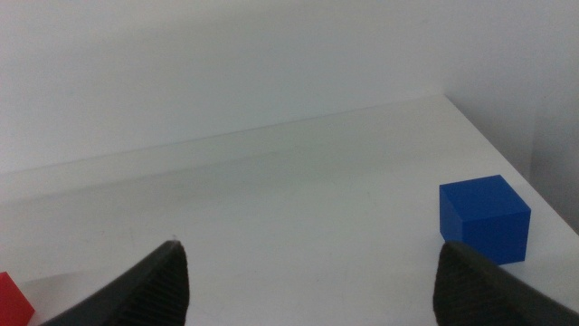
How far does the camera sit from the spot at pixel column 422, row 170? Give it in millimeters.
Looks like 459 mm.
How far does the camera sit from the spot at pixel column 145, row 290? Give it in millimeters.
Looks like 88 mm.
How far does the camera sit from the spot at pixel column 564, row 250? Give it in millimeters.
Looks like 316 mm.
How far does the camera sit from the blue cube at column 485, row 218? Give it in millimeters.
Looks like 289 mm.
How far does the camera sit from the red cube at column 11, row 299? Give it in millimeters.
Looks like 347 mm.
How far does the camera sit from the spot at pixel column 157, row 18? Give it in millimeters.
Looks like 572 mm.
